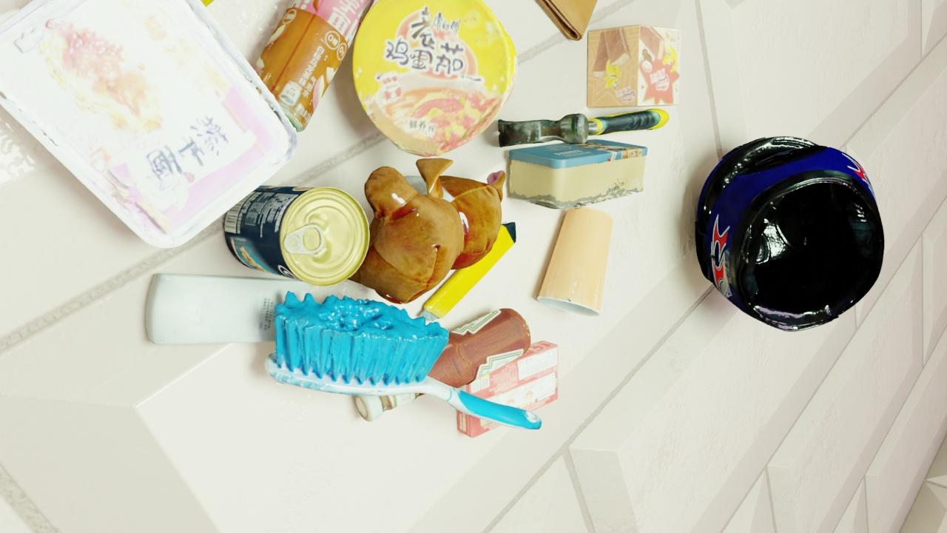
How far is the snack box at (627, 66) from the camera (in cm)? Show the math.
Opposite edges: (587, 66), (679, 66)
Physical size ~ 11.6 cm
Size in the image = 679 - 587 = 92 px
Focal length ~ 680 px
Depth = focal length * physical size / size in the image = 680 * 11.6 / 92 = 85.7 cm
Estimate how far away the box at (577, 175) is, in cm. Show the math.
Opposite edges: (507, 182), (644, 168)
Physical size ~ 16.1 cm
Size in the image = sqrt((644 - 507)**2 + (182 - 168)**2) = 138 px
Depth = focal length * physical size / size in the image = 680 * 16.1 / 138 = 79.3 cm
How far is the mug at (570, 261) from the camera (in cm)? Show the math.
Opposite edges: (590, 208), (567, 311)
Physical size ~ 13.0 cm
Size in the image = sqrt((590 - 567)**2 + (311 - 208)**2) = 106 px
Depth = focal length * physical size / size in the image = 680 * 13.0 / 106 = 83.4 cm
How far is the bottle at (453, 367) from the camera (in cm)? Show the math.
Opposite edges: (356, 410), (525, 321)
Physical size ~ 20.3 cm
Size in the image = sqrt((525 - 356)**2 + (410 - 321)**2) = 191 px
Depth = focal length * physical size / size in the image = 680 * 20.3 / 191 = 72.3 cm
